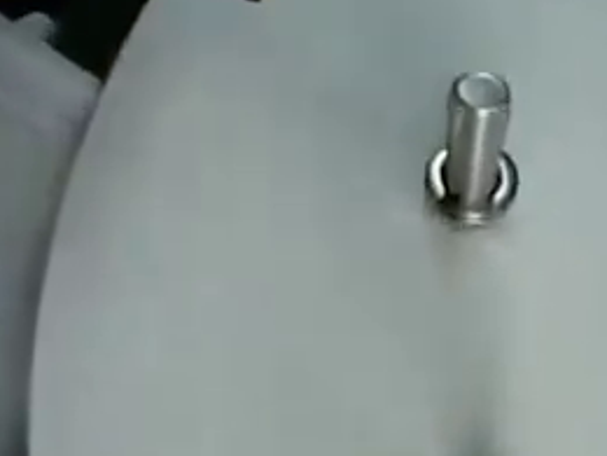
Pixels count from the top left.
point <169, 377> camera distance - 194 mm
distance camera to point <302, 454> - 165 mm
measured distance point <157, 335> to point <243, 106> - 119 mm
